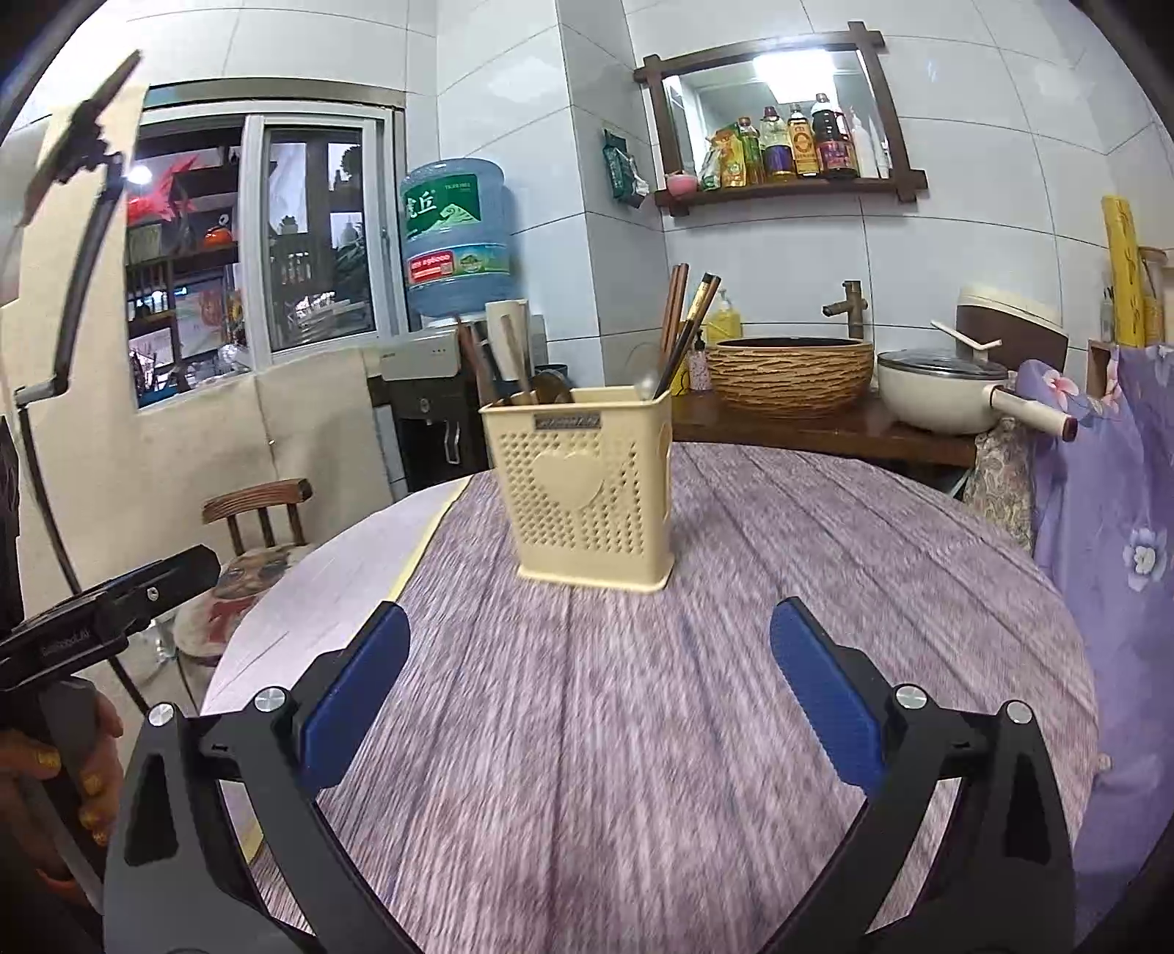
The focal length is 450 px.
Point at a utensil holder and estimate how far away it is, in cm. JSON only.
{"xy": [585, 468], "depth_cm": 33.0}
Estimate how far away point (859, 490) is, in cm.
47.5
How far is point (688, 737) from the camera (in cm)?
21.2
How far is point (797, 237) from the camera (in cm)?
99.2
